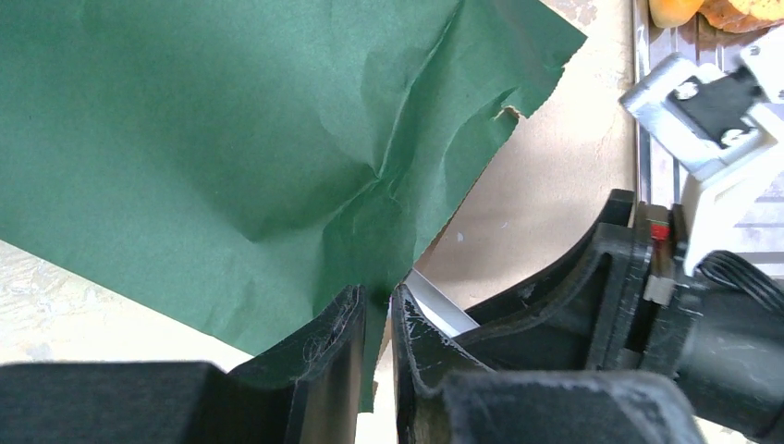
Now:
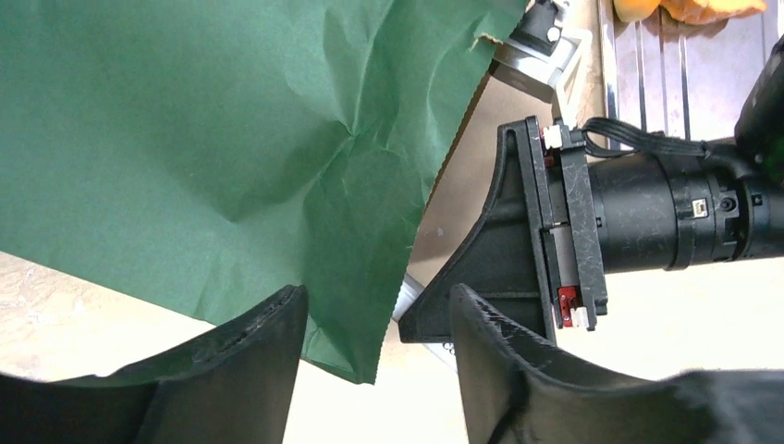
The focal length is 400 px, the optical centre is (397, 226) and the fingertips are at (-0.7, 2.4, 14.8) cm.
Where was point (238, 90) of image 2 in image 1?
[271, 120]
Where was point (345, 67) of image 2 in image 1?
[379, 112]
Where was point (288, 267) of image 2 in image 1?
[302, 291]
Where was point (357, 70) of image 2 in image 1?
[391, 116]
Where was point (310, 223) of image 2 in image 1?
[325, 252]
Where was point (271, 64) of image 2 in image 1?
[306, 100]
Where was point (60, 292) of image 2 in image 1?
[73, 282]
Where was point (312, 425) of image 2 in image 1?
out of view
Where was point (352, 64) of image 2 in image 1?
[387, 109]
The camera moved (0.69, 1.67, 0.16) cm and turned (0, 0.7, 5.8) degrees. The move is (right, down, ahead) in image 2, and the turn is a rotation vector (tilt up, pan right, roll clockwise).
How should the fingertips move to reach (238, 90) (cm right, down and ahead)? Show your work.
In image 1: (271, 120)
Lens distortion: small
Without the rotation = (271, 120) rotated by (0, -0.7, -5.8) degrees = (255, 133)
Shift in y = 133 - 90 = 43 px
Pixels from centre = 133 - 226 = -93 px
Depth = (focal length * move down - pixels from centre * move ahead) / shift = (400 * 1.67 - (-93) * 0.16) / 43 = (668 - (-14.88)) / 43 = 682.88 / 43 = 15.9 cm
Right of the camera = (x - centre x) * depth / focal length = (238 - 397) * 15.9 / 400 = -6.3 cm
Down from the camera = (y - centre y) * depth / focal length = (90 - 226) * 15.9 / 400 = -5.4 cm
Offset = (right, down, depth) - fingertips = (-6.3, -5.4, 15.9) - (-0.7, 2.4, 14.8) = (-5.6, -7.8, 1.1) cm
Is that point where the fingertips would close? no
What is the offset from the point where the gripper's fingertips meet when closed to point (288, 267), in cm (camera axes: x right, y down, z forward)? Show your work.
In image 1: (302, 291)
Lens distortion: small
Without the rotation = (302, 291) rotated by (0, -0.7, -5.8) degrees = (304, 301)
Shift in y = 301 - 267 = 34 px
Pixels from centre = 301 - 226 = 75 px
Depth = (focal length * move down - pixels from centre * move ahead) / shift = (400 * 1.67 - 75 * 0.16) / 34 = (668 - 12) / 34 = 656 / 34 = 19.3 cm
Right of the camera = (x - centre x) * depth / focal length = (288 - 397) * 19.3 / 400 = -5.3 cm
Down from the camera = (y - centre y) * depth / focal length = (267 - 226) * 19.3 / 400 = 2.0 cm
Offset = (right, down, depth) - fingertips = (-5.3, 2.0, 19.3) - (-0.7, 2.4, 14.8) = (-4.6, -0.4, 4.5) cm
Is that point where the fingertips would close? no
